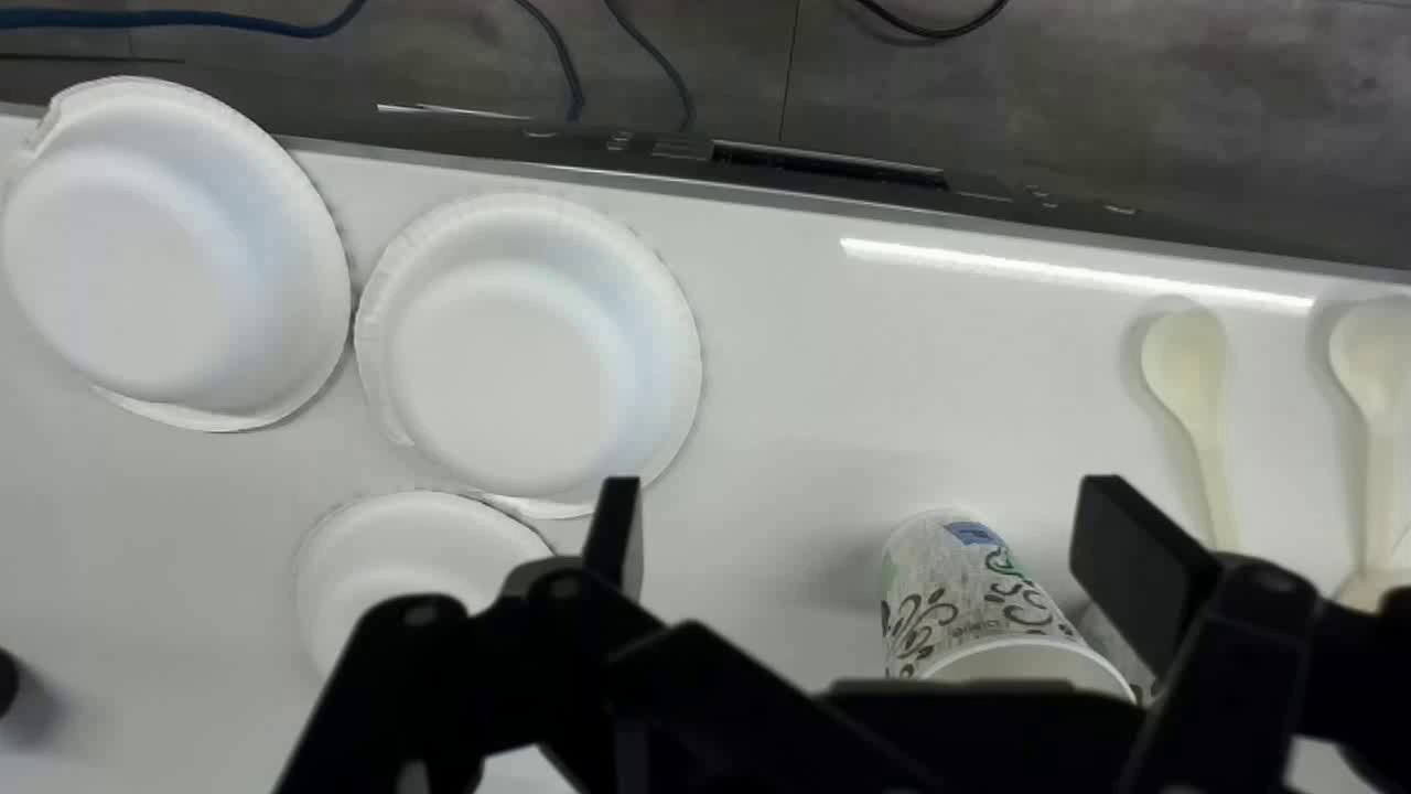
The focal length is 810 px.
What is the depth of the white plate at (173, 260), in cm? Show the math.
Real span ≈ 13.0 cm
Edges: (92, 383), (263, 132)
Span in the image = √((263 − 92)² + (383 − 132)²) = 304 px
Distance from the camera = focal length × real span / span in the image = 810 × 13.0 / 304 = 34.6 cm
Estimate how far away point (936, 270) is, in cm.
34.7
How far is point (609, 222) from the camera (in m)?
0.338
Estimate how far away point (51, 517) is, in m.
0.431
